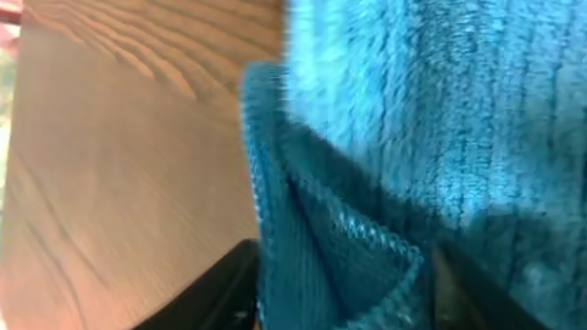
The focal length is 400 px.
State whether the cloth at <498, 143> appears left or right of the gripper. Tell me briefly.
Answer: Looks like right.
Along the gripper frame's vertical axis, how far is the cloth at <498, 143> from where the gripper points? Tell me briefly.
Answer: Should be 0.02 m up.
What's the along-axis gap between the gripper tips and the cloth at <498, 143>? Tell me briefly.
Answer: 0.03 m forward.
